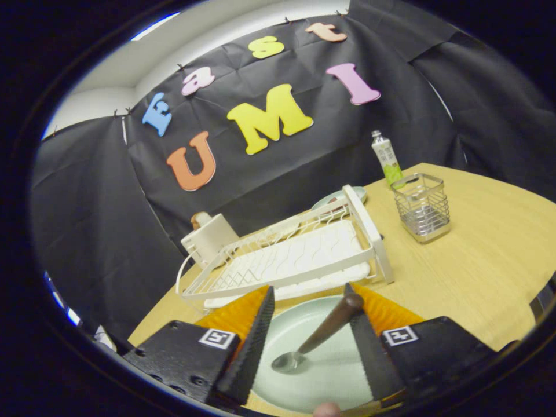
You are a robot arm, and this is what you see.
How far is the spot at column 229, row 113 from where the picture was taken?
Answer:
81.0cm
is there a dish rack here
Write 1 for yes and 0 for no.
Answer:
1
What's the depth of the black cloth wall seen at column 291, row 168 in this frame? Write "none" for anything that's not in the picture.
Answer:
83.9cm
